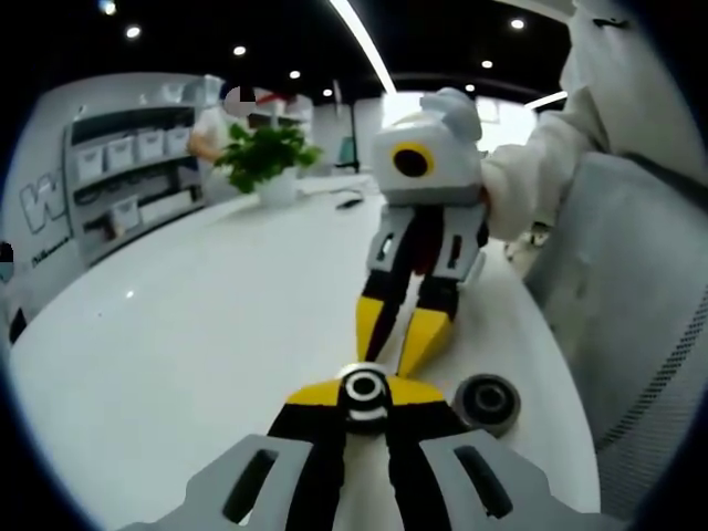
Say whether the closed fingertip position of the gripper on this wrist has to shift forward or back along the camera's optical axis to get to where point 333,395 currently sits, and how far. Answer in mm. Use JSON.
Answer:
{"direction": "back", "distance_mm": 27}

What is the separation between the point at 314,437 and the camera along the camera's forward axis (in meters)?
0.06

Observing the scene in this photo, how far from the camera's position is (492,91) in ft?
10.64

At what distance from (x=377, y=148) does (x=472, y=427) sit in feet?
0.58

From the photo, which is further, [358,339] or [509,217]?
[509,217]

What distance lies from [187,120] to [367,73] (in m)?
3.59

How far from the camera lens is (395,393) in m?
0.09

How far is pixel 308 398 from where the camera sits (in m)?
0.09

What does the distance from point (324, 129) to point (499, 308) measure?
5.16 meters

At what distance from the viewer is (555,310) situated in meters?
0.19

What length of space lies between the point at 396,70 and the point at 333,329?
5.04 meters

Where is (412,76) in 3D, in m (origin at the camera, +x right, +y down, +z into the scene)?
(1.035, -3.867, 3.421)

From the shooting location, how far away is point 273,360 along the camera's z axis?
163mm

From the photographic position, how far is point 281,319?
209 mm

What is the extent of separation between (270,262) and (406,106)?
5.25 metres

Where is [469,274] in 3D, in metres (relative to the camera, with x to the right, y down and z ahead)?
(0.068, 0.002, 0.135)

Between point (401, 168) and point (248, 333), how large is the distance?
18.4cm

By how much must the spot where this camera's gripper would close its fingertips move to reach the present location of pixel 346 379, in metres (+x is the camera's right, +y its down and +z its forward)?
(-0.011, 0.001, 0.003)

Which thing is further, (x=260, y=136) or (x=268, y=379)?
(x=260, y=136)

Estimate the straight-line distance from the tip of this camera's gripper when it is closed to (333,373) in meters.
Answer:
0.04

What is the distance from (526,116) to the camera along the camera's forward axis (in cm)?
323.1

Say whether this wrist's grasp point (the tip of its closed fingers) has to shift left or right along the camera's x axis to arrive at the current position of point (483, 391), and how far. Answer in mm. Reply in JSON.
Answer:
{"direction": "right", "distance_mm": 66}

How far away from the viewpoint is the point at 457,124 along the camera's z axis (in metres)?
0.12

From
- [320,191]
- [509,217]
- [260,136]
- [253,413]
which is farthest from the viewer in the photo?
[320,191]

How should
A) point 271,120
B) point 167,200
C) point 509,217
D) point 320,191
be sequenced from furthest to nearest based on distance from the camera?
point 271,120 → point 167,200 → point 320,191 → point 509,217

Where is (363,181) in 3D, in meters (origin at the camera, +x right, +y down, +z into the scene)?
(0.018, -0.482, 1.212)

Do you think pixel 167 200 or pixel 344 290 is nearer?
pixel 344 290
